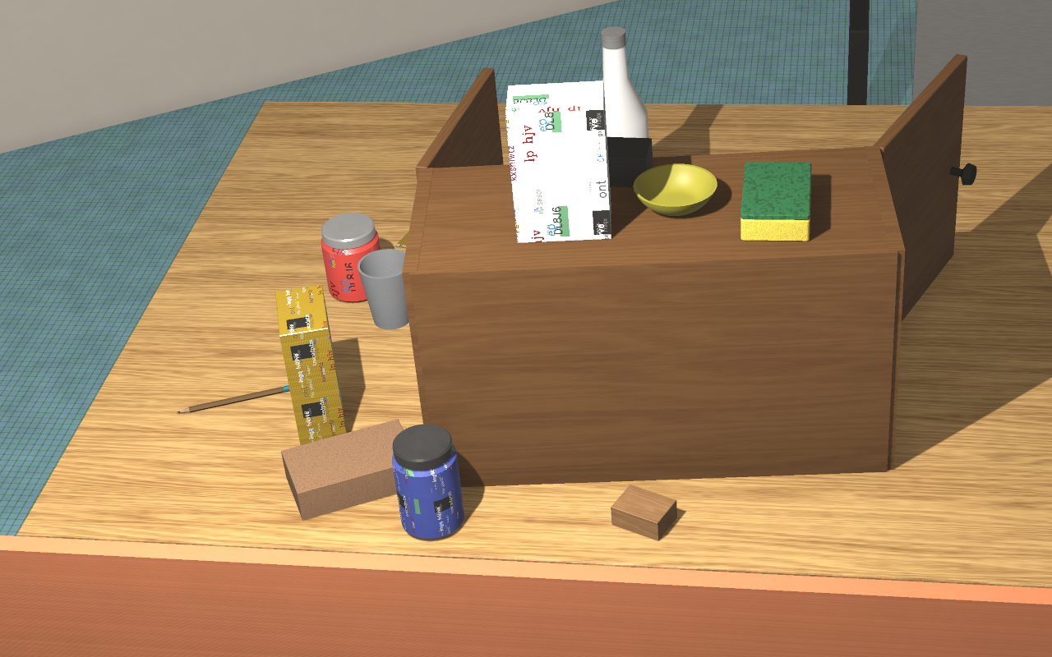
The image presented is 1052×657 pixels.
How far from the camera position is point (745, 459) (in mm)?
1966

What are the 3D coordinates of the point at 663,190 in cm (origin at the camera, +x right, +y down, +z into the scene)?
(14.8, -14.8, 192.8)

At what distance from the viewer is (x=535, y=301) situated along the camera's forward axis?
185.5 centimetres

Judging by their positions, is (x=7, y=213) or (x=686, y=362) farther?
(x=7, y=213)

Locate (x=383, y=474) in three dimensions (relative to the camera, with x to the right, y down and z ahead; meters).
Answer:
(-0.157, 0.161, 1.980)

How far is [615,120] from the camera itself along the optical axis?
2.265m

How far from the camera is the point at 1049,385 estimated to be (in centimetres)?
207.1

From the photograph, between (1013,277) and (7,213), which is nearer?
(1013,277)

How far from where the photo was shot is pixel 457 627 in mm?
1659

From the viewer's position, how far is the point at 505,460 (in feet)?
6.493

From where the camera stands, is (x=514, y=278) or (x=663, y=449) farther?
(x=663, y=449)

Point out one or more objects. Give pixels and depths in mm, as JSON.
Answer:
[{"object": "sponge", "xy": [776, 202], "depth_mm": 1840}, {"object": "cup", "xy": [385, 287], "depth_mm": 2221}]

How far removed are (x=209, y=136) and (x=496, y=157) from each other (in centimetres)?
247.1

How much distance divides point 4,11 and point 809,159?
297.7 cm

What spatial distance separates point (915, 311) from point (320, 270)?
77.6 cm

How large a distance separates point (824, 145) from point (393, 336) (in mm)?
719

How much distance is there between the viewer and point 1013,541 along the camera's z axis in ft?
6.112

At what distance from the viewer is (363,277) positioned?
222.3 centimetres
